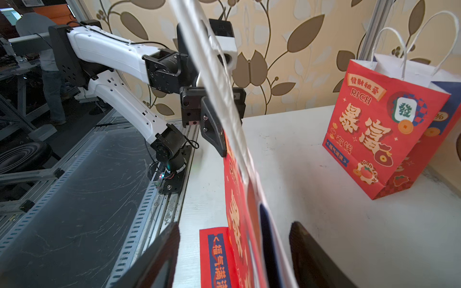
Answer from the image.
Relative to the TCP, is the bag at (385,137) off to the right? Reply YES or NO. YES
Along the approach vector, what's the offset from the TCP to the bag at (385,137)? 25 cm
